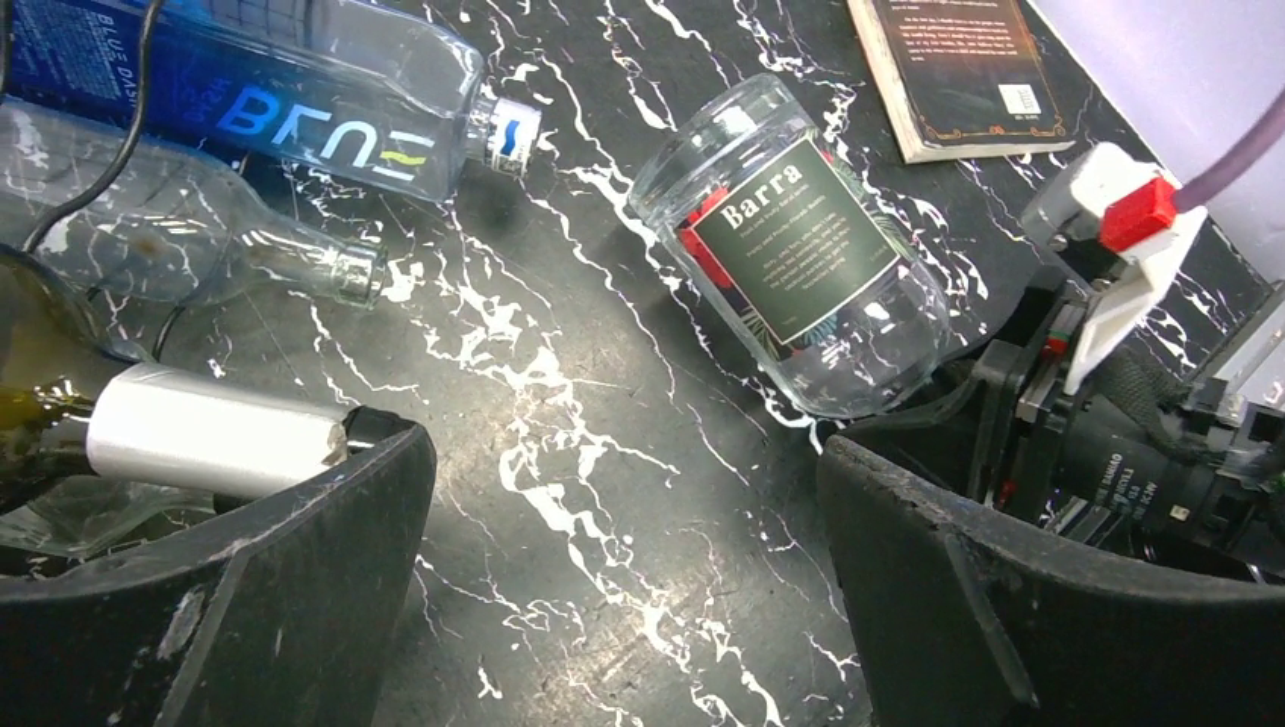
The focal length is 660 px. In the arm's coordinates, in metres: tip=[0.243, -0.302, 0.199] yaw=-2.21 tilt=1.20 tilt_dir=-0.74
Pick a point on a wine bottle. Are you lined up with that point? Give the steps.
Wine bottle: at (176, 241)
Where the gripper would land if it went straight down: (529, 516)
Offset right in the picture ≈ -0.151 m
Offset up in the picture ≈ 0.097 m
Picture right, in the arm's axes = (cos(yaw), sin(yaw)) = (cos(-2.21), sin(-2.21)) = (-0.597, -0.803)
Picture up, in the arm's axes = (-sin(yaw), cos(yaw)) = (0.803, -0.597)
Move = offset right × picture right + offset up × picture up = -0.151 × (-0.597, -0.803) + 0.097 × (0.803, -0.597) = (0.168, 0.063) m
New position = tip + move = (0.243, -0.302) + (0.168, 0.063) = (0.411, -0.239) m
Distance to move = √(0.168² + 0.063²) = 0.179 m
Lined up (within 0.02 m)? 0.179 ≥ 0.02, so no
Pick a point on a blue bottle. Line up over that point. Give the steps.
Blue bottle: at (332, 84)
Where the gripper would land if it went straight down: (529, 516)
Offset right in the picture ≈ -0.101 m
Offset up in the picture ≈ 0.175 m
Picture right, in the arm's axes = (cos(yaw), sin(yaw)) = (cos(-2.21), sin(-2.21)) = (-0.597, -0.803)
Picture up, in the arm's axes = (-sin(yaw), cos(yaw)) = (0.803, -0.597)
Move = offset right × picture right + offset up × picture up = -0.101 × (-0.597, -0.803) + 0.175 × (0.803, -0.597) = (0.201, -0.023) m
New position = tip + move = (0.243, -0.302) + (0.201, -0.023) = (0.444, -0.325) m
Distance to move = √(0.201² + (-0.023)²) = 0.202 m
Lined up before moving (within 0.02 m)? 0.202 ≥ 0.02, so no
